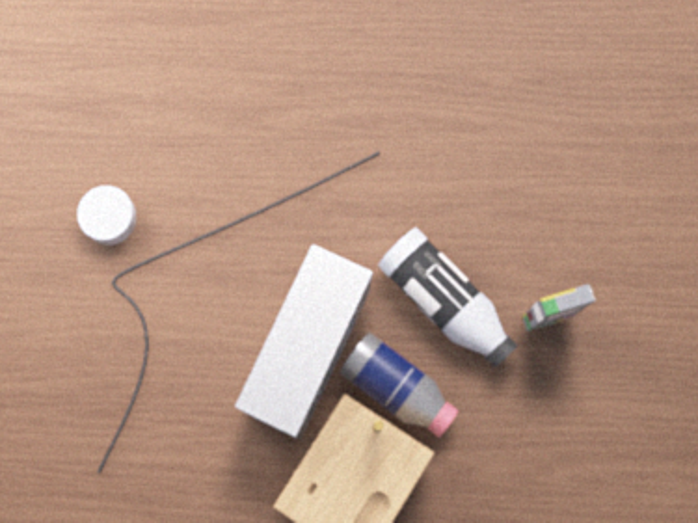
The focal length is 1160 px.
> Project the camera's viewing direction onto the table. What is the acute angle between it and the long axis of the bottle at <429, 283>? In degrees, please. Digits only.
45
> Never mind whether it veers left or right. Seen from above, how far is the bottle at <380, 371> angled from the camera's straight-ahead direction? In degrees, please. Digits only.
54
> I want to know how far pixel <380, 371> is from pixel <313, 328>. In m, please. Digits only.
0.09
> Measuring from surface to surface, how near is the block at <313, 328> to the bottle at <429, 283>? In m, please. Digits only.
0.02
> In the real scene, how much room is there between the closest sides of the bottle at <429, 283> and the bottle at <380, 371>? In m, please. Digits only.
0.04
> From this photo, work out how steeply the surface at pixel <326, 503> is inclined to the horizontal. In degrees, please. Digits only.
0
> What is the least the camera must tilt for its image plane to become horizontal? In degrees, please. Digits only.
10
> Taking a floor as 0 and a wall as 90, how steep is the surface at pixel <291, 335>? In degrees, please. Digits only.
0
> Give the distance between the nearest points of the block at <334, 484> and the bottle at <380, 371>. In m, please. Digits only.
0.01
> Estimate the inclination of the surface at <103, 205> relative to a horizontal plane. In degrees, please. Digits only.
0
